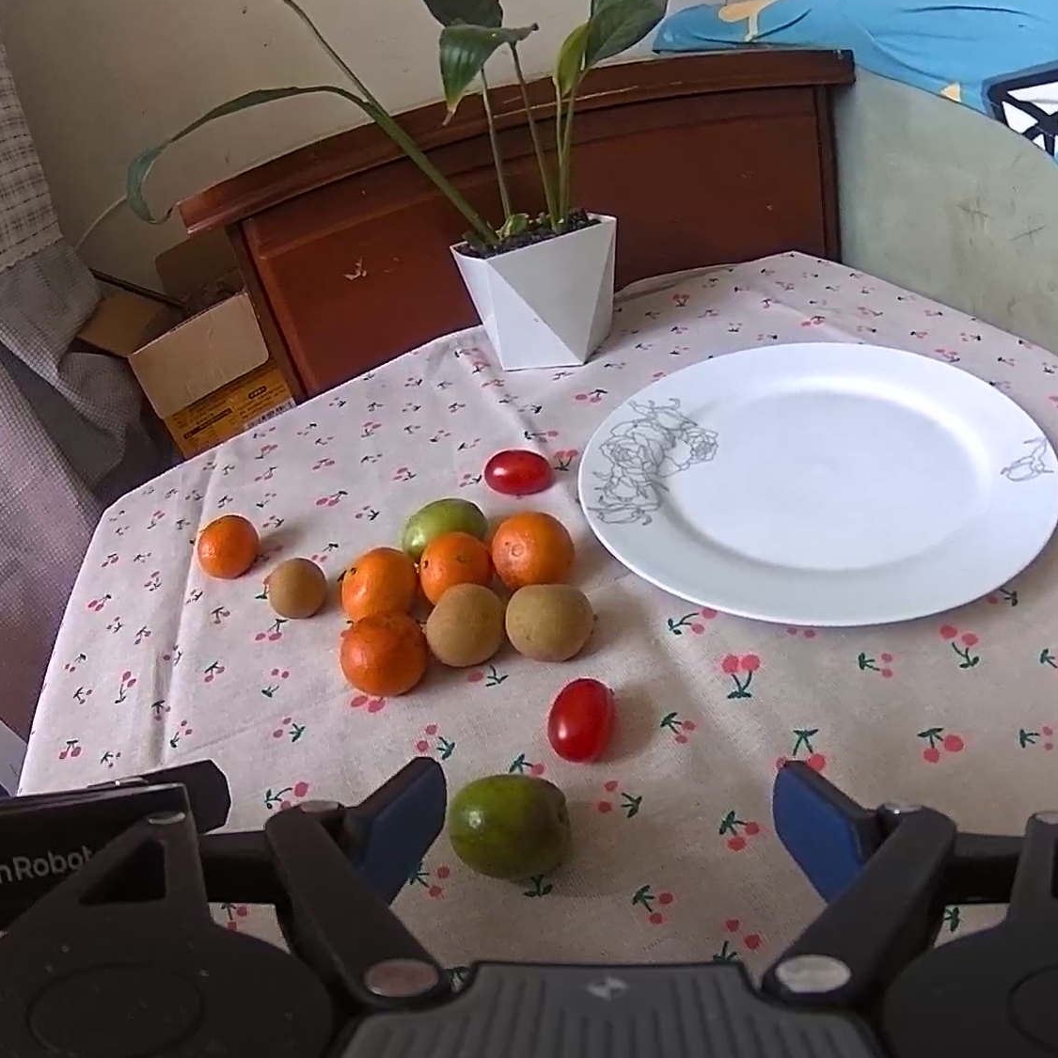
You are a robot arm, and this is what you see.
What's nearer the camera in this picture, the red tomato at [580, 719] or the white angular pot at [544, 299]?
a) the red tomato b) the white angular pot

a)

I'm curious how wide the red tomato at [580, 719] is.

19 millimeters

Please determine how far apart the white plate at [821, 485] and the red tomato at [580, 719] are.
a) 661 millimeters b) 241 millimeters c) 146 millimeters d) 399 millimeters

c)

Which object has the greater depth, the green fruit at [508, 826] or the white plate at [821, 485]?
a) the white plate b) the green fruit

a)

